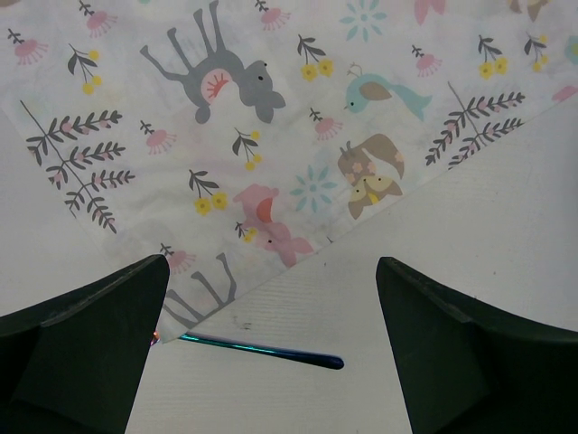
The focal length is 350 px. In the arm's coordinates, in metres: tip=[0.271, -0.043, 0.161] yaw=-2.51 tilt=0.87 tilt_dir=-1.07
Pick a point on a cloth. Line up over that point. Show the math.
Cloth: pixel (221, 136)
Where the gripper would land: (251, 239)
Gap right in the picture ≈ -0.025 m
Gap up in the picture ≈ 0.083 m
Picture right, in the arm's axes = (cos(yaw), sin(yaw)) = (cos(-2.51), sin(-2.51)) = (-0.807, -0.590)
Picture up, in the arm's axes = (-sin(yaw), cos(yaw)) = (0.590, -0.807)
Move = gap right × picture right + gap up × picture up = -0.025 × (-0.807, -0.590) + 0.083 × (0.590, -0.807) = (0.069, -0.052) m
New position = tip + move = (0.271, -0.043) + (0.069, -0.052) = (0.340, -0.095) m
Distance to move = √(0.069² + (-0.052)²) = 0.086 m
Lined up before moving (within 0.02 m)? 0.086 ≥ 0.02, so no
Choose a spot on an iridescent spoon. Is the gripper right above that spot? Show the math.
Iridescent spoon: pixel (331, 362)
Where the gripper would land: (251, 239)
Gap right in the picture ≈ 0.071 m
Gap up in the picture ≈ -0.110 m
Picture right, in the arm's axes = (cos(yaw), sin(yaw)) = (cos(-2.51), sin(-2.51)) = (-0.807, -0.590)
Picture up, in the arm's axes = (-sin(yaw), cos(yaw)) = (0.590, -0.807)
Move = gap right × picture right + gap up × picture up = 0.071 × (-0.807, -0.590) + (-0.110) × (0.590, -0.807) = (-0.122, 0.047) m
New position = tip + move = (0.271, -0.043) + (-0.122, 0.047) = (0.149, 0.004) m
Distance to move = √((-0.122)² + 0.047²) = 0.131 m
Lined up (within 0.02 m)? 0.131 ≥ 0.02, so no
